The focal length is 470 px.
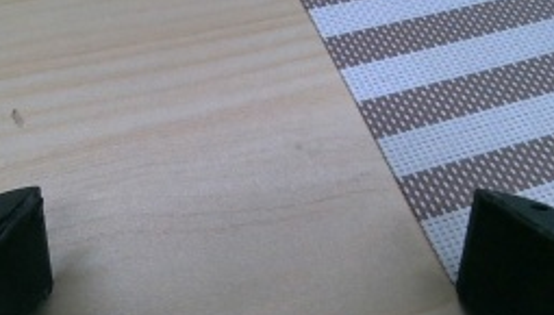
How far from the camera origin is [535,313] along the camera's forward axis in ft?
0.240

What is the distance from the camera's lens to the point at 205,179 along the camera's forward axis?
109 millimetres

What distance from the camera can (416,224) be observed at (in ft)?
0.358

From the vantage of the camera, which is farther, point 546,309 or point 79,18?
point 79,18

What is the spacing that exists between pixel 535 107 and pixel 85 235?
0.380 feet

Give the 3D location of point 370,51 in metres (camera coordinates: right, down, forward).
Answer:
(0.025, -0.029, 0.135)

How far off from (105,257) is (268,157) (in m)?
0.044

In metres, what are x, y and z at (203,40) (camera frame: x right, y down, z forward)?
(-0.021, -0.032, 0.131)

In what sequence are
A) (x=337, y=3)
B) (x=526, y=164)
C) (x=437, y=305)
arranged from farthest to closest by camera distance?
(x=337, y=3)
(x=526, y=164)
(x=437, y=305)

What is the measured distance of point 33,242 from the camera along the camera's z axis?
0.077 metres

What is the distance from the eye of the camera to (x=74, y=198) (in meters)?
0.102

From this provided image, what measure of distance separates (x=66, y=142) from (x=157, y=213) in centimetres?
3.0

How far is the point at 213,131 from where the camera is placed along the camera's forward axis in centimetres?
11.6

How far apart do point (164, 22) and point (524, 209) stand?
0.100 m

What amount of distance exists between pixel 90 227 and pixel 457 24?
0.115m

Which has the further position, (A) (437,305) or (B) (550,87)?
(B) (550,87)

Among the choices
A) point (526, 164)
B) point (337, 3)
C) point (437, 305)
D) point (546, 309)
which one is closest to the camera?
point (546, 309)

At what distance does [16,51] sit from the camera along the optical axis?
12.2 cm

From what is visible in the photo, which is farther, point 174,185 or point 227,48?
point 227,48

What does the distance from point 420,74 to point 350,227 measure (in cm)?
5.0

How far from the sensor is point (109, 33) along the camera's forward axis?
0.423 ft

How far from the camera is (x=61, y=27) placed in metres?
0.128

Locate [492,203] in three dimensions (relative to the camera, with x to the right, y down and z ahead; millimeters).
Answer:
(35, 8, 82)
